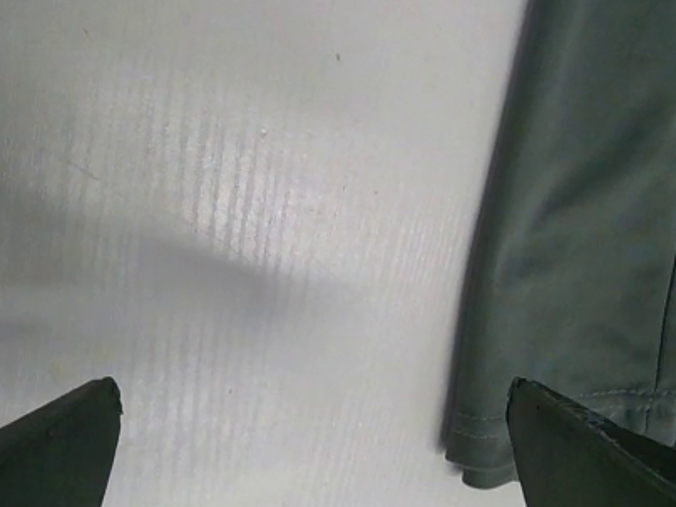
* **estimated depth of point (618, 67):** 233 mm.
* **estimated depth of point (430, 19):** 201 mm.
* **estimated depth of point (539, 350):** 240 mm.
* **estimated depth of point (82, 87):** 161 mm.
* **estimated depth of point (310, 472):** 212 mm.
* **estimated depth of point (645, 412):** 264 mm.
* **estimated depth of point (151, 161):** 172 mm.
* **spatial distance point (82, 87) to point (618, 67):** 175 mm.
